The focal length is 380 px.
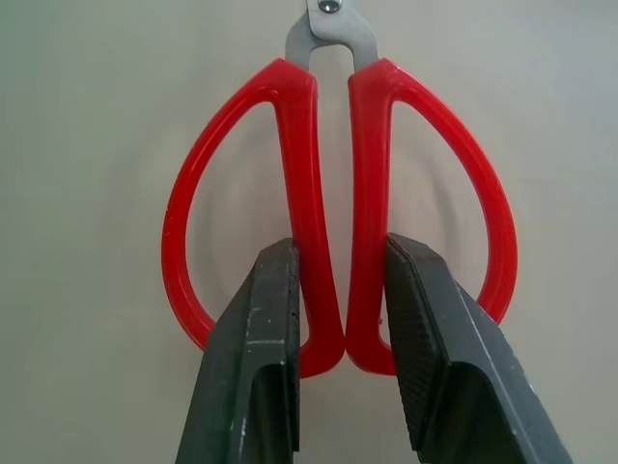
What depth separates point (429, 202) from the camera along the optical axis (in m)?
0.129

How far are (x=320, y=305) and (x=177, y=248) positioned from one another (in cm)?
4.0

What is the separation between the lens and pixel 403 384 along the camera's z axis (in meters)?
0.073

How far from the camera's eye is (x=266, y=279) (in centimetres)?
7.3

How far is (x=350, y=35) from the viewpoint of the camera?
0.342 feet

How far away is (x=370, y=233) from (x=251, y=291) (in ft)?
0.111

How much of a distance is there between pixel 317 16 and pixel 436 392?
9.7 cm

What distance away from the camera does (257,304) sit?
68 mm

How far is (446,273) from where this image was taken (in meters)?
0.072

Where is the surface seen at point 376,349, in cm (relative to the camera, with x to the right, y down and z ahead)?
(1.6, 2.8, 9.2)

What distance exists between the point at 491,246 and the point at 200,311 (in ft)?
0.251

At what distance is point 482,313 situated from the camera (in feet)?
0.212

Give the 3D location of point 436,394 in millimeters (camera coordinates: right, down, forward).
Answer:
(20, 26, 60)

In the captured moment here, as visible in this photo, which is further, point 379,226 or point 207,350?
point 379,226

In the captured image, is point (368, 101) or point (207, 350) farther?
point (368, 101)

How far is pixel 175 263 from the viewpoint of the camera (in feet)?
0.321

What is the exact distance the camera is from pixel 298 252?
8.7cm

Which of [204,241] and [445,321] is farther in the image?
[204,241]

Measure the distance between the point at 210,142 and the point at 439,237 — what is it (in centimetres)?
7.7

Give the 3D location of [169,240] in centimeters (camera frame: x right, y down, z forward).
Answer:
(-3.6, 0.2, 9.9)
